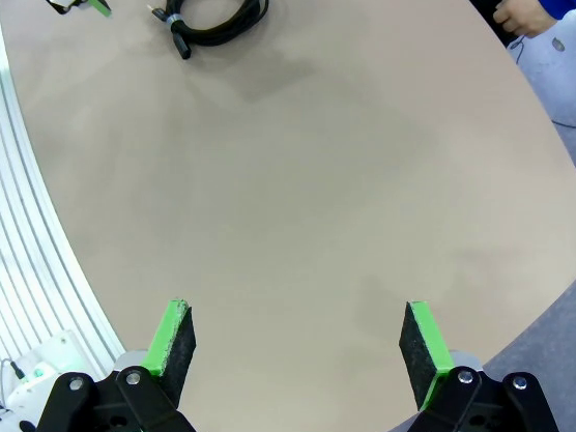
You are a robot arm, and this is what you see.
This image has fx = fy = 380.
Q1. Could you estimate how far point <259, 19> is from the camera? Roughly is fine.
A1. about 39 centimetres

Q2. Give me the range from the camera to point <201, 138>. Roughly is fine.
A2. about 39 centimetres

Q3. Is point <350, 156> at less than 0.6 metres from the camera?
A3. yes

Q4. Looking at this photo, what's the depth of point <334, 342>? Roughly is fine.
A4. about 38 centimetres

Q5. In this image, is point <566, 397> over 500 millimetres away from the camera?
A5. yes

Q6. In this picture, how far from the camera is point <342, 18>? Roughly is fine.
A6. about 41 centimetres

